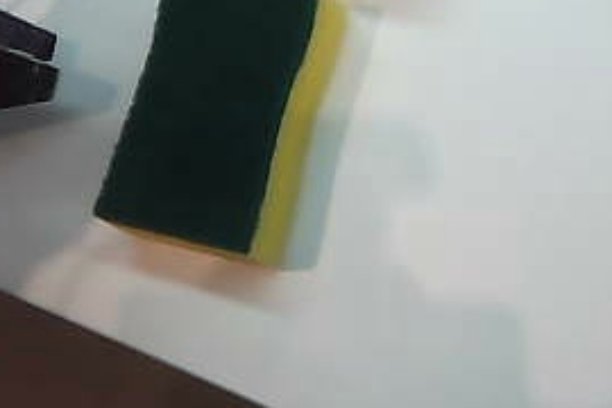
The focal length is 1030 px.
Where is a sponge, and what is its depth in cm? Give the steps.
Position in the image: (207, 166)
Endpoints: (139, 85), (310, 130)
Size in pixels = √((310 - 139)² + (130 - 85)²) = 177 px
True size ≈ 7.0 cm
Depth = focal length · true size / size in pixels = 1030 · 7.0 / 177 = 40.7 cm
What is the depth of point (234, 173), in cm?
37.0
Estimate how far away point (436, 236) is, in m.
0.362
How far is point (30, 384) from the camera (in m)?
1.419
